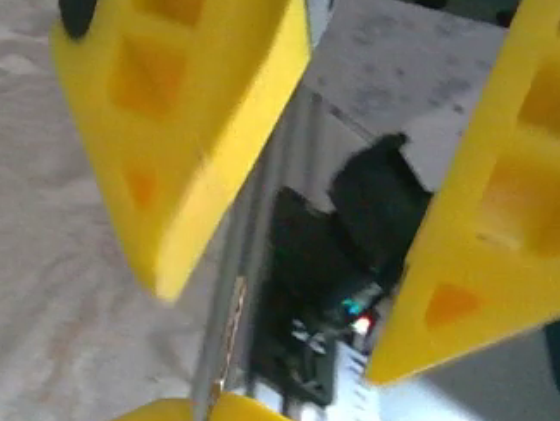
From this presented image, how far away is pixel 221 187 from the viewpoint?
0.340 ft

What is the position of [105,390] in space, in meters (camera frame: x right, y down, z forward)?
(-0.096, 0.100, 0.368)

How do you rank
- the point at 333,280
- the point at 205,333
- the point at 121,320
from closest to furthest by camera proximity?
the point at 121,320, the point at 205,333, the point at 333,280

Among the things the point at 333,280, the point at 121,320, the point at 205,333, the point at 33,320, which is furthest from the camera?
the point at 333,280

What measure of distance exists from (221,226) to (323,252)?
8.1 centimetres

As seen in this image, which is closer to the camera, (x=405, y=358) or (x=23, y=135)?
(x=405, y=358)

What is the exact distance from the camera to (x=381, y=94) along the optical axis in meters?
0.791

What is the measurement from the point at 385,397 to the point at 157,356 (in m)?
0.210

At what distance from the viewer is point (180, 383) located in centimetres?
40.8

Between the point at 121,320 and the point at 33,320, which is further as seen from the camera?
the point at 121,320

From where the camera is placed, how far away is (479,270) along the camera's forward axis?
0.080 m

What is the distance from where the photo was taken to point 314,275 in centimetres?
51.0

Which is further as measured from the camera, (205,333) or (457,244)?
(205,333)

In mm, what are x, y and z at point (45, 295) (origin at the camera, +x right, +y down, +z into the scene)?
(-134, 49, 375)

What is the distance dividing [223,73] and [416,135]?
0.368m

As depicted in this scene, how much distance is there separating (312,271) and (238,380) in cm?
10.7

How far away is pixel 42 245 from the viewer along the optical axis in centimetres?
39.4

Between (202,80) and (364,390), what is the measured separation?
47.2cm

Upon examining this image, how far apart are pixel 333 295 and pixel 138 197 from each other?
0.429 metres

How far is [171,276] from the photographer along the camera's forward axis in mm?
95

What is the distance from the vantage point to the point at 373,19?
0.737 metres

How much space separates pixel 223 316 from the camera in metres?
0.468

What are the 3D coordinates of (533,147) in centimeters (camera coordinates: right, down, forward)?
(2.7, -0.7, 7.8)
